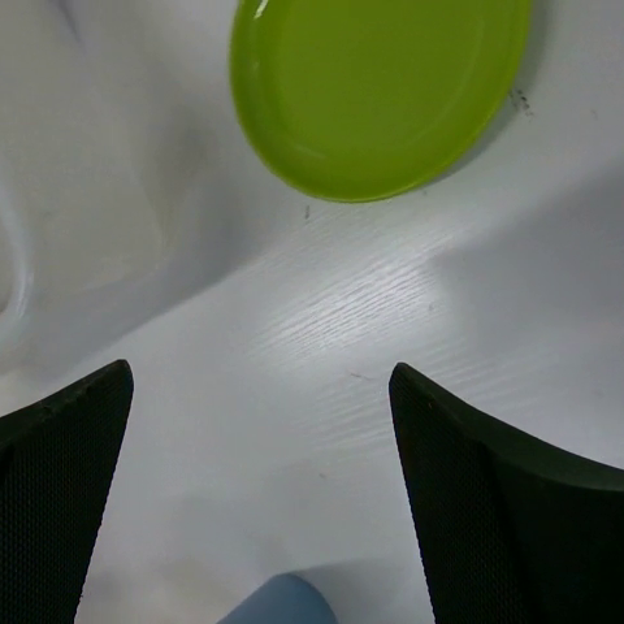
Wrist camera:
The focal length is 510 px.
In camera coordinates, the green plate at (x=362, y=96) has a depth of 26 centimetres.
The off-center distance of the green plate at (x=362, y=96) from the gripper centerline is 5 centimetres right.
The off-center distance of the blue cup at (x=286, y=598) from the gripper centerline is 1 centimetre right.
